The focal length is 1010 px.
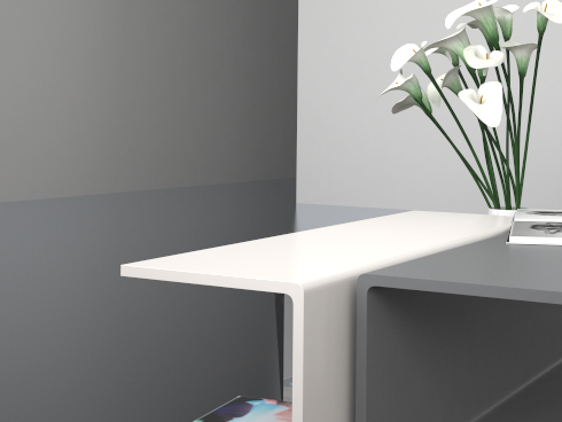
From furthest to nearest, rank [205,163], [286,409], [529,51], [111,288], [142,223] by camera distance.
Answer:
[205,163] → [142,223] → [111,288] → [529,51] → [286,409]

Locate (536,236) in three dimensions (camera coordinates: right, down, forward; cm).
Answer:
(43, 4, 168)

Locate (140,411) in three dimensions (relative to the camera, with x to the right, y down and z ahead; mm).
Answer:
(-245, 350, 1860)

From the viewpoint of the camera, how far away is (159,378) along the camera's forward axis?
2.08 metres

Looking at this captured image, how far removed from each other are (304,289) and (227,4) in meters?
6.62

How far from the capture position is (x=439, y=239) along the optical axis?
5.70 ft

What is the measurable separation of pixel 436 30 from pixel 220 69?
2550 mm

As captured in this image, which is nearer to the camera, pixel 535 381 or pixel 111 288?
pixel 535 381

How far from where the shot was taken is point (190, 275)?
4.53ft

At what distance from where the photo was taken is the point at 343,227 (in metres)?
1.91

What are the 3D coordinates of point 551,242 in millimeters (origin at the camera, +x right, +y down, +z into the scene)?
(447, 53, 1657)

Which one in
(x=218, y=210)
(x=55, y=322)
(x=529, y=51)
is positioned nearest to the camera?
(x=529, y=51)

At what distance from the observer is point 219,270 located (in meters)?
1.40

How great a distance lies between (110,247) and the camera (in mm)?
4081

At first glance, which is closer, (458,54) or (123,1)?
(458,54)

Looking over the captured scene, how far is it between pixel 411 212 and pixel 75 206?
387 cm

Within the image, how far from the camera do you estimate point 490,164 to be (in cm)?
240

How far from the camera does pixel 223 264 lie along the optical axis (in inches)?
57.0

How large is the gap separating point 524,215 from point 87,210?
3.92 metres

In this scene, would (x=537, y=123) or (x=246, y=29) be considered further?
(x=246, y=29)

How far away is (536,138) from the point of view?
5201 millimetres

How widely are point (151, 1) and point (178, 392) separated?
5.37 metres

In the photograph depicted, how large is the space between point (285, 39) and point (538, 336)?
21.6ft
